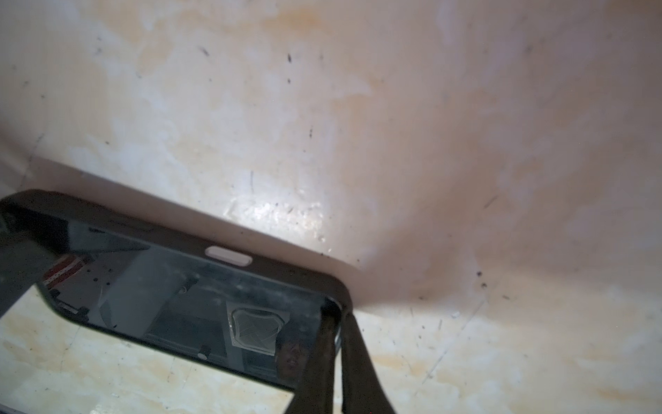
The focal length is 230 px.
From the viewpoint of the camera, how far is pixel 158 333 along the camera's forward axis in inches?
4.94

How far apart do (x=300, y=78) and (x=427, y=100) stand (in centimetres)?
3.7

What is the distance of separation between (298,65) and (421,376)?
0.445 ft

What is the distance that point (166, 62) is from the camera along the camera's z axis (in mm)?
74

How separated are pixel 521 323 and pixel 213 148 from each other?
0.430 ft

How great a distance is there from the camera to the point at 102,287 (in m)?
0.117

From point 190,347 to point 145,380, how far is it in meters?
0.090

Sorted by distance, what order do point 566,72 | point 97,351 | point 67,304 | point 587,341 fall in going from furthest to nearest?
1. point 97,351
2. point 67,304
3. point 587,341
4. point 566,72

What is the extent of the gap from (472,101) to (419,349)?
0.098 meters

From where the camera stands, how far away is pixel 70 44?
0.254ft

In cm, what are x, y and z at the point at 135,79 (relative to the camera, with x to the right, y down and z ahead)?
(-6.5, -4.0, 7.8)

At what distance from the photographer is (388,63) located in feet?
0.204

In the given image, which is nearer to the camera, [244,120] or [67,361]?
[244,120]

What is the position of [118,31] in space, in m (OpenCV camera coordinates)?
(-0.066, -0.051, 0.073)

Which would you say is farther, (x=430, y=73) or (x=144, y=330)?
(x=144, y=330)

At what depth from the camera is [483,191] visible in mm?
71

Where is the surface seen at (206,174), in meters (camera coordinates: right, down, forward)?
(-0.046, -0.012, 0.089)

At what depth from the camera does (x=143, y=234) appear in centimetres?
10.0

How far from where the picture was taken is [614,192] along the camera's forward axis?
64 mm

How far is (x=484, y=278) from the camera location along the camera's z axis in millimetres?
84

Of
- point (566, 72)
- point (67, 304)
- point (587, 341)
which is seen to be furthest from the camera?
point (67, 304)

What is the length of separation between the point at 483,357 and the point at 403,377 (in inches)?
1.51

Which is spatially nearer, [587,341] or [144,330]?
[587,341]
